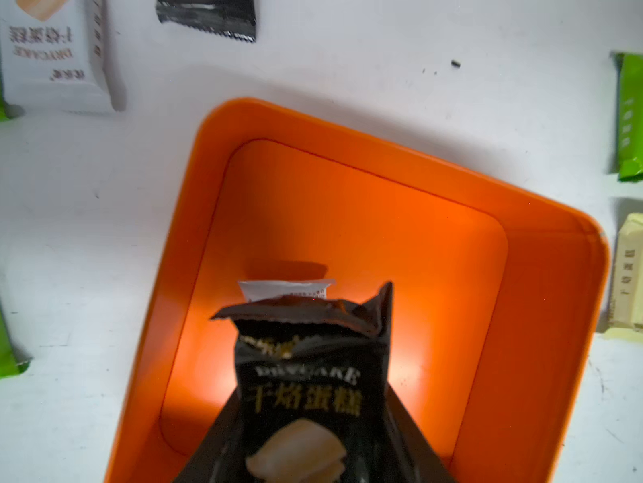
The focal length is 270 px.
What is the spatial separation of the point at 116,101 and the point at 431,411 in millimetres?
260

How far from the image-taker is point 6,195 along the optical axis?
146 mm

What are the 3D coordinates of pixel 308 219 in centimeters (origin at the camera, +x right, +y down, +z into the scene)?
(-0.8, -1.3, 16.3)

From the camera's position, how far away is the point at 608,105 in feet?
0.591

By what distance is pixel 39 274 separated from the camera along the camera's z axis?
150 millimetres

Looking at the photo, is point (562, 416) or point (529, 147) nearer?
point (562, 416)

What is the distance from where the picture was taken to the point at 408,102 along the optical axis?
167mm

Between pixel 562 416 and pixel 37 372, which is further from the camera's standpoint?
pixel 37 372

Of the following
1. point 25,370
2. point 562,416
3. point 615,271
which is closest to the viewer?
point 562,416

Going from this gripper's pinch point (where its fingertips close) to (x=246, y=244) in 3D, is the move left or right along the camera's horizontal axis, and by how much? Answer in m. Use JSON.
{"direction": "left", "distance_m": 0.043}

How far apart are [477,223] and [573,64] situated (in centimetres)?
11.5

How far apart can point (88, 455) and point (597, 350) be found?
33.1 centimetres

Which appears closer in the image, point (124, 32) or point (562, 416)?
point (562, 416)

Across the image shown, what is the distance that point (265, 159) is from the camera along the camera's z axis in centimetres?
15.9

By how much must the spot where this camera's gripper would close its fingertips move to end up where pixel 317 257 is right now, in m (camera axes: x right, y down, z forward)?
(0.000, -0.040, 0.069)

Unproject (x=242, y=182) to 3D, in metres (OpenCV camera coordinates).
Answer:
(-0.047, -0.033, 0.158)

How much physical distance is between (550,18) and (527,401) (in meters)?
0.217

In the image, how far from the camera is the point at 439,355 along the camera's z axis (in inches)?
6.96

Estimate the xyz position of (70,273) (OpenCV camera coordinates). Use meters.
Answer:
(-0.145, 0.017, 0.152)

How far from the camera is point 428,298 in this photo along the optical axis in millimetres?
174

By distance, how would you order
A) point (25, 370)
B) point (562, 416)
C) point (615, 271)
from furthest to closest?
point (615, 271) > point (25, 370) > point (562, 416)

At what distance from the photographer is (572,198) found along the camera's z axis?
7.12 inches

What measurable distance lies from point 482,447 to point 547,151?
6.91 inches

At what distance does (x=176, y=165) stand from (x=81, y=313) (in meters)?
0.097

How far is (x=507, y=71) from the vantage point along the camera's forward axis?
0.173 metres

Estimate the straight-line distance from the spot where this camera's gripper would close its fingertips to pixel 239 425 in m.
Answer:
0.031

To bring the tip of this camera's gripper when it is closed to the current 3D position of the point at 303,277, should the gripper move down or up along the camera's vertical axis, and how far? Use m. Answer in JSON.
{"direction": "up", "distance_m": 0.029}
